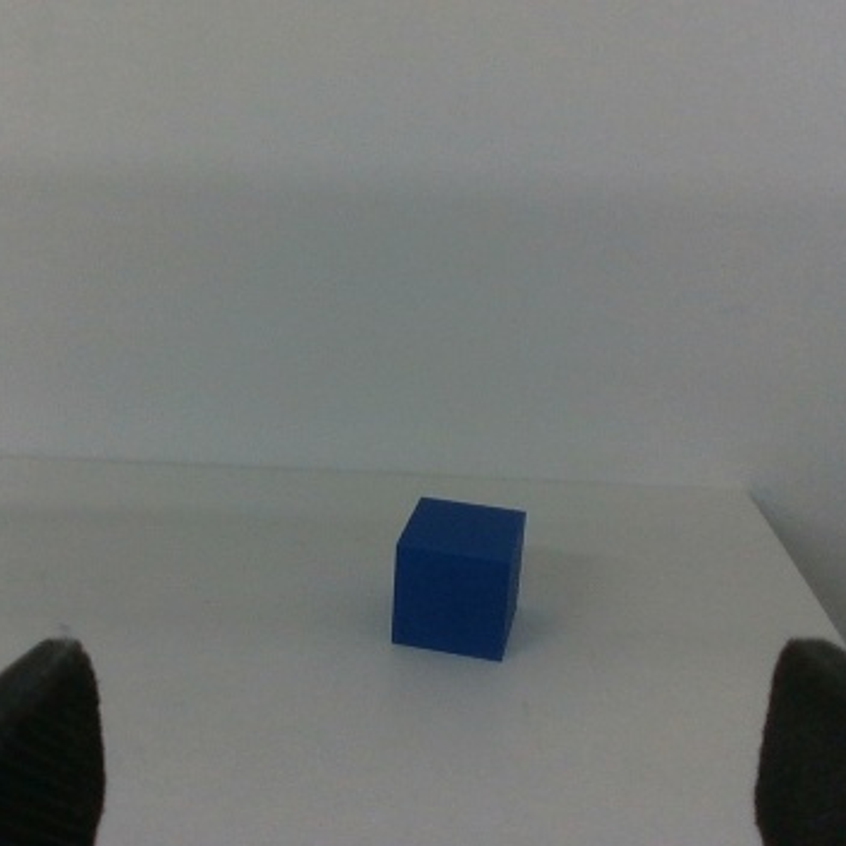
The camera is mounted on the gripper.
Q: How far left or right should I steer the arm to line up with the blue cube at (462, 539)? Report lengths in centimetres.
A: Right: 3.2cm.
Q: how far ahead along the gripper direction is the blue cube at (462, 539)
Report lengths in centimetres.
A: 32.5cm.
